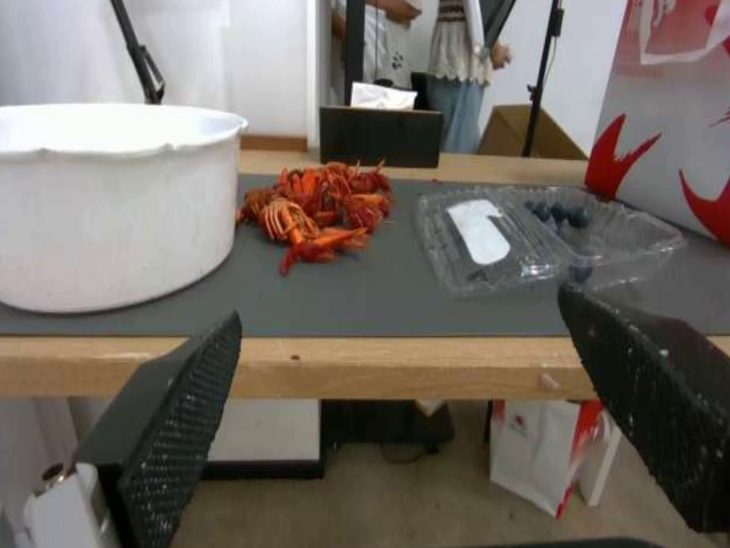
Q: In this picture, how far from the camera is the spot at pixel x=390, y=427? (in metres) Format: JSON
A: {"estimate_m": 1.224}
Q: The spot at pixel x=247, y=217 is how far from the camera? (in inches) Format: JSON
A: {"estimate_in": 16.8}
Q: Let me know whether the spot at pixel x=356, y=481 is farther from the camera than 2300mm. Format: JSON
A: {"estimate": false}
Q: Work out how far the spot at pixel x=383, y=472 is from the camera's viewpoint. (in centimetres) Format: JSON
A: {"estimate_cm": 118.3}
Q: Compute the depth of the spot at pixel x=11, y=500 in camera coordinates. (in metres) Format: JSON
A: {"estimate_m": 0.822}
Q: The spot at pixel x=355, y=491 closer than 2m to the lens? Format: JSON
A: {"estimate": true}
